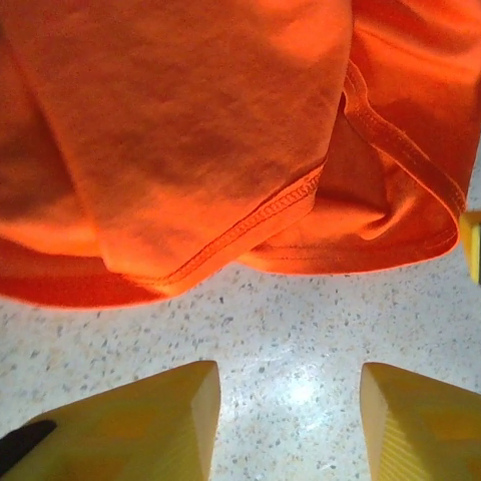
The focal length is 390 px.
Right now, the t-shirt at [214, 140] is 12.2 centimetres from the gripper tips.
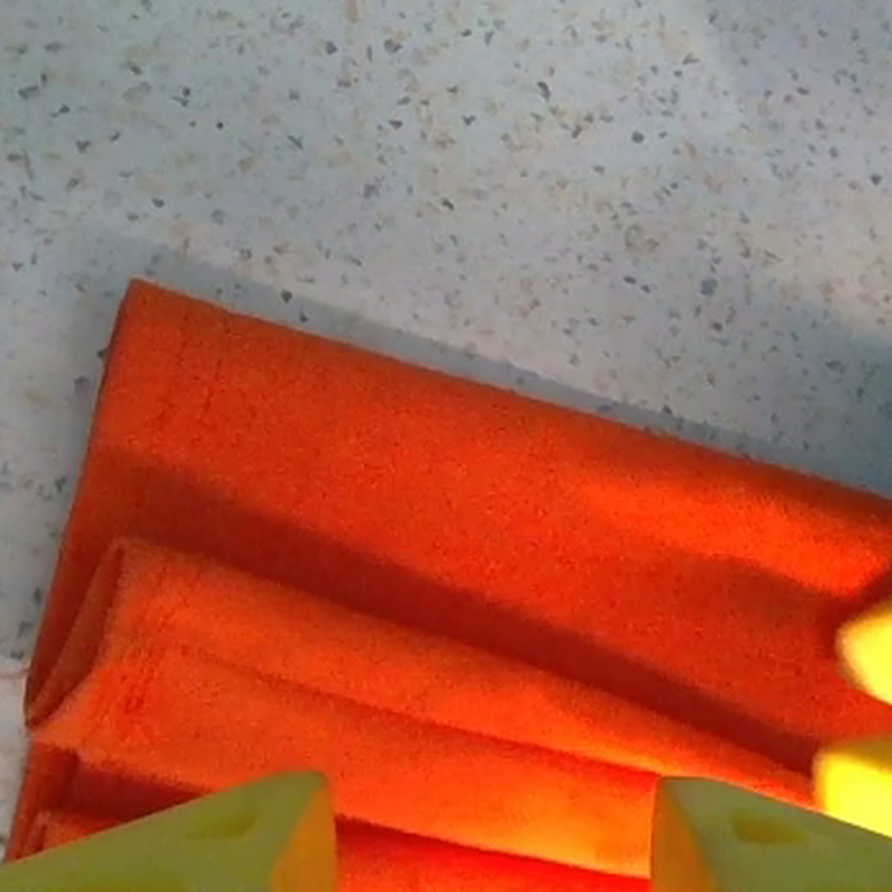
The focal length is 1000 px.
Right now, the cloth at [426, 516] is 11.5 centimetres from the gripper tips.
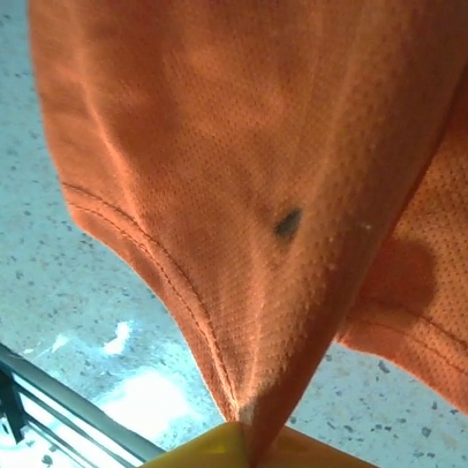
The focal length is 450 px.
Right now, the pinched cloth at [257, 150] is 6.9 centimetres from the gripper tips.
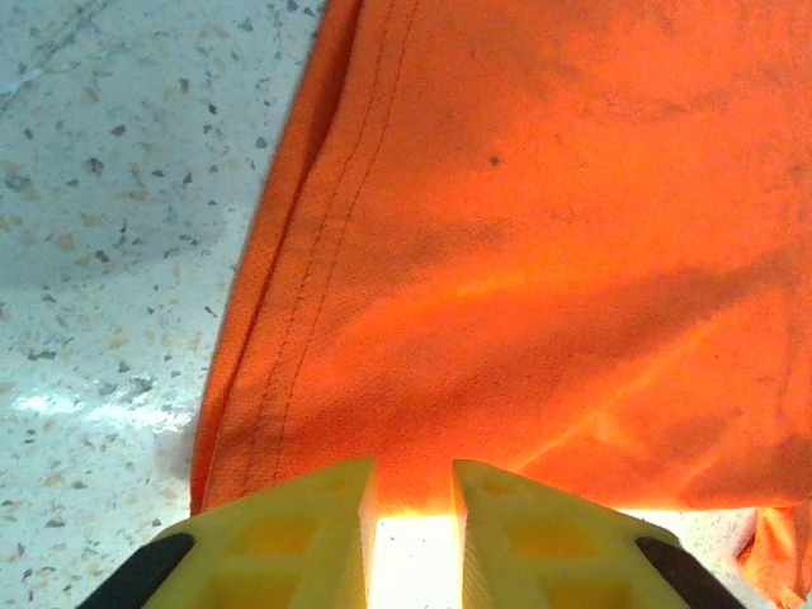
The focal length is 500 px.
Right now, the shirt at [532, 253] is 10.1 centimetres from the gripper tips.
